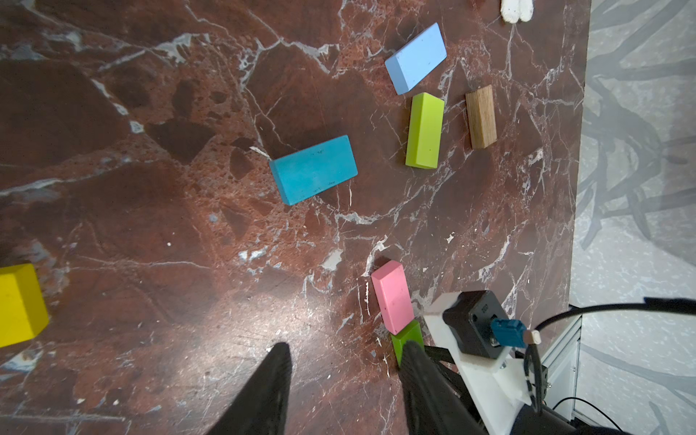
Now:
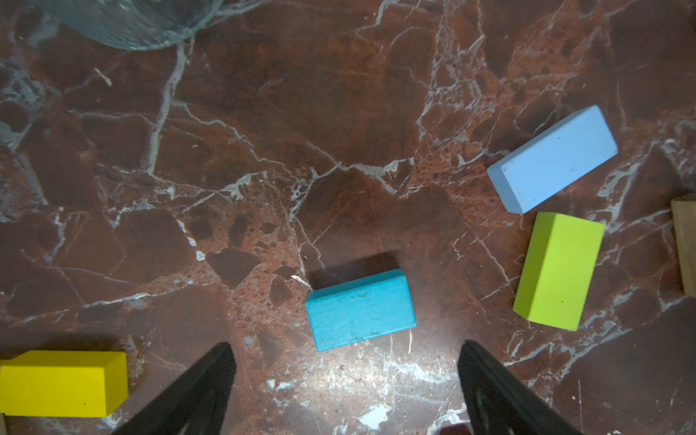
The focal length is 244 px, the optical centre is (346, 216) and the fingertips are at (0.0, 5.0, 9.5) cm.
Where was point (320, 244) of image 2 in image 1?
[273, 116]
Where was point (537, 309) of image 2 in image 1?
[419, 156]
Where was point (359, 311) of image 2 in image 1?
[319, 165]
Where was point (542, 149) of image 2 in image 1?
[414, 46]
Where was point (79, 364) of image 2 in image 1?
out of view
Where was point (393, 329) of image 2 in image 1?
[344, 178]
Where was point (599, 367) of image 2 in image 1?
[444, 196]
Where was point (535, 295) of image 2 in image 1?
[417, 147]
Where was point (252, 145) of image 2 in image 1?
[188, 1]
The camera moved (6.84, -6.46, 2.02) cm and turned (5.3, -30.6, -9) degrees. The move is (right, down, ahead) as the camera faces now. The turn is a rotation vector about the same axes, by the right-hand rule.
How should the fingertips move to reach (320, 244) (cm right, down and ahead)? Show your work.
Same point in image 1: (273, 116)
Lens distortion: small, but non-square pixels can throw off triangulation
Depth by eye ≈ 15.2 cm
Right of the camera = (x - centre x) · depth / focal length = (320 - 346) · 15.2 / 244 = -1.6 cm
Down from the camera = (y - centre y) · depth / focal length = (244 - 216) · 15.2 / 244 = 1.7 cm
From the fingertips = (right, down, depth) - fingertips = (-1.6, 1.7, 15.2) - (0.0, 5.0, 9.5) = (-1.6, -3.3, 5.7) cm
Would the fingertips close on that exact spot? no
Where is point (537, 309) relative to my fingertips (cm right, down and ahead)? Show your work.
Same point in image 1: (419, 156)
Lens distortion: small, but non-square pixels can throw off triangulation
Depth by eye ≈ 14.1 cm
Right of the camera ≈ 11.0 cm
Down from the camera ≈ 5.1 cm
From the fingertips = (right, down, depth) - fingertips = (11.0, 5.1, 14.1) - (0.0, 5.0, 9.5) = (11.0, 0.1, 4.6) cm
Would the fingertips close on that exact spot? no
